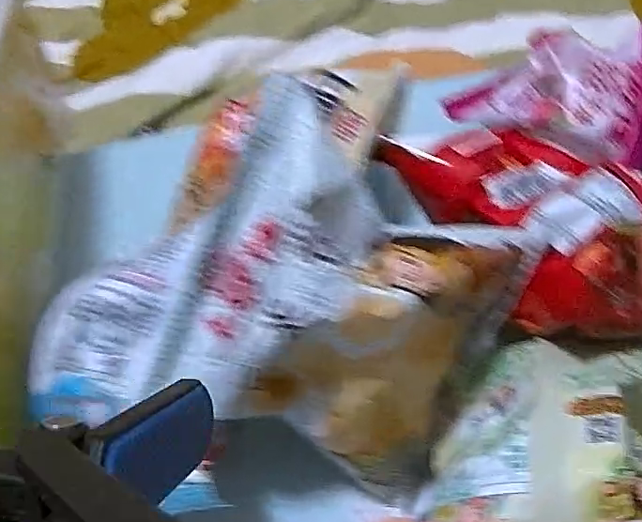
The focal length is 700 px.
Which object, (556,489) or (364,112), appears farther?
(364,112)

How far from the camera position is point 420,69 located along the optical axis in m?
0.686

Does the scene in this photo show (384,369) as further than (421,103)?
No

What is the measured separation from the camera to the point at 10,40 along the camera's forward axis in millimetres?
295

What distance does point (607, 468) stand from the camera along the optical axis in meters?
0.177

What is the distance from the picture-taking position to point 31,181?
31.4cm

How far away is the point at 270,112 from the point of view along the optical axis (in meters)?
0.217

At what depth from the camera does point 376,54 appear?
713 mm

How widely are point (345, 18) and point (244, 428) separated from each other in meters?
0.588

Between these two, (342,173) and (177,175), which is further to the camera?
(177,175)

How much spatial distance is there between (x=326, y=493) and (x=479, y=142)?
0.150 meters

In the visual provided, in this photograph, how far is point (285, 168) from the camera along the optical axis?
8.16 inches

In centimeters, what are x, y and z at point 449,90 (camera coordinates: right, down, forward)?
(7.4, -10.0, 39.7)

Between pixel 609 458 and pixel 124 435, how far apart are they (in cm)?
13.3

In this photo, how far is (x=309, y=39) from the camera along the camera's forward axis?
739 mm

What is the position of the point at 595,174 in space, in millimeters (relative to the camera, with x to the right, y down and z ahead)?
(101, -32, 246)

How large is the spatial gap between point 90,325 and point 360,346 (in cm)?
9.7
